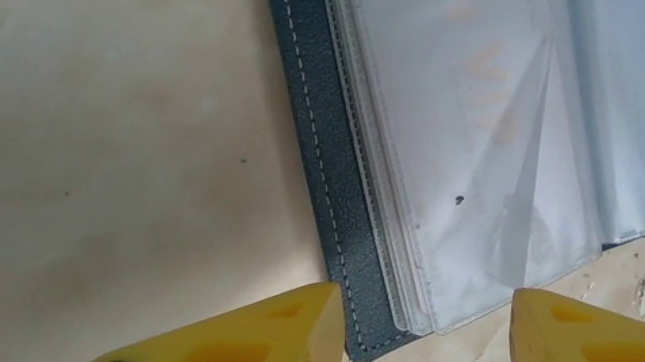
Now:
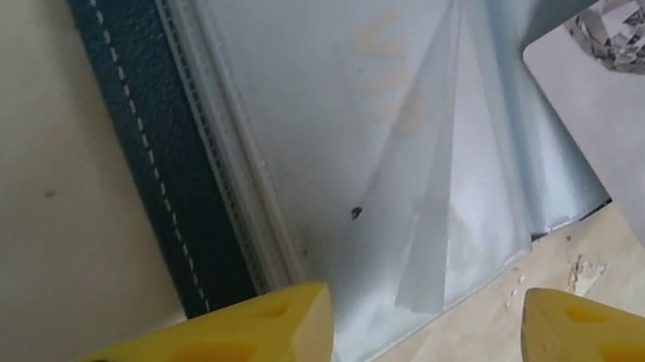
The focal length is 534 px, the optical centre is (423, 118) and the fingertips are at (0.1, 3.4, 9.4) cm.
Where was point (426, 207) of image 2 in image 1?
[514, 204]
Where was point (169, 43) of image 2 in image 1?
[336, 58]
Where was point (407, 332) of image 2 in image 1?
[491, 308]
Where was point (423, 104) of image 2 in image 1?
[517, 120]
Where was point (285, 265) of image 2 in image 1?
[403, 235]
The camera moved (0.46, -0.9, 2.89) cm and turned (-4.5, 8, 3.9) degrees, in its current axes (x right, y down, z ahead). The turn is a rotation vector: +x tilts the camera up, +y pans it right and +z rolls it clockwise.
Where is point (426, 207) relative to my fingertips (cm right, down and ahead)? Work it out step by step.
In image 1: (514, 204)
Lens distortion: small
Corrected for the turn = (514, 204) rotated by (4.5, -8, -3.9) degrees = (442, 157)
Disparity in y = 157 - 207 = -50 px
Pixels from centre = 157 - 118 = 39 px
Depth = (focal length · move down - pixels from centre · move ahead) / disparity = (534 · (-0.9) - 39 · 2.89) / (-50) = (-480.6 - 112.71) / (-50) = -593.31 / (-50) = 11.9 cm
Right of the camera = (x - centre x) · depth / focal length = (426 - 423) · 11.9 / 534 = 0.1 cm
Down from the camera = (y - centre y) · depth / focal length = (207 - 118) · 11.9 / 534 = 2.0 cm
Offset = (right, down, depth) - fingertips = (0.1, 2.0, 11.9) - (0.1, 3.4, 9.4) = (0.0, -1.4, 2.5) cm
Between the fingers? no
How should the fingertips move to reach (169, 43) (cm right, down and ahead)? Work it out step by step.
In image 1: (336, 58)
Lens distortion: small
Corrected for the turn = (336, 58) rotated by (4.5, -8, -3.9) degrees = (250, 21)
Disparity in x = 250 - 169 = 81 px
Pixels from centre = 250 - 423 = -173 px
Depth = (focal length · move right - pixels from centre · move ahead) / disparity = (534 · 0.46 - (-173) · 2.89) / 81 = (245.64 - (-499.97)) / 81 = 745.61 / 81 = 9.2 cm
Right of the camera = (x - centre x) · depth / focal length = (169 - 423) · 9.2 / 534 = -4.4 cm
Down from the camera = (y - centre y) · depth / focal length = (43 - 118) · 9.2 / 534 = -1.3 cm
Offset = (right, down, depth) - fingertips = (-4.4, -1.3, 9.2) - (0.1, 3.4, 9.4) = (-4.5, -4.7, -0.2) cm
Between the fingers? no
